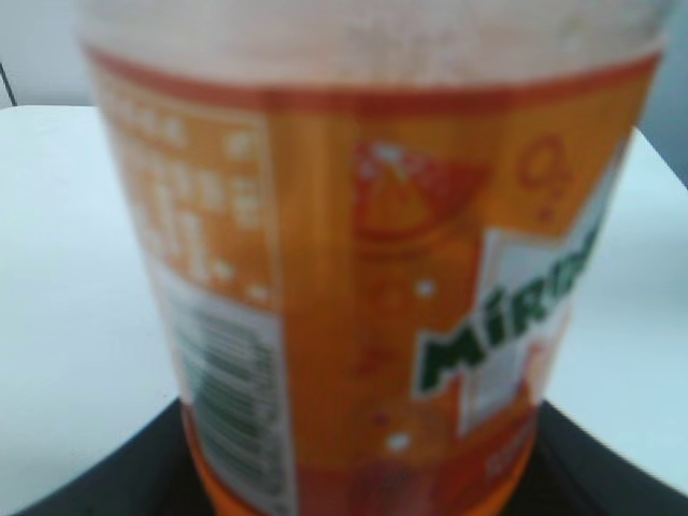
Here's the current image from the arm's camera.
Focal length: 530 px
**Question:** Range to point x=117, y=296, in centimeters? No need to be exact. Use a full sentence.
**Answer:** In camera coordinates, point x=117, y=296 has a depth of 29cm.

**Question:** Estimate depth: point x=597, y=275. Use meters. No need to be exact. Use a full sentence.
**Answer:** Along the camera's viewing axis, point x=597, y=275 is 0.28m out.

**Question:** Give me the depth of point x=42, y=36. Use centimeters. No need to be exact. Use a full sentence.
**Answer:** From the viewpoint of this photo, point x=42, y=36 is 53cm away.

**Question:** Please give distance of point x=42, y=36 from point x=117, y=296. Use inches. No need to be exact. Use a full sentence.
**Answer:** Between point x=42, y=36 and point x=117, y=296, the distance is 15in.

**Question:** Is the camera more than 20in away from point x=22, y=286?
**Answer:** no

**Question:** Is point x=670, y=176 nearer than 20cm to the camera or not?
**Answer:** no

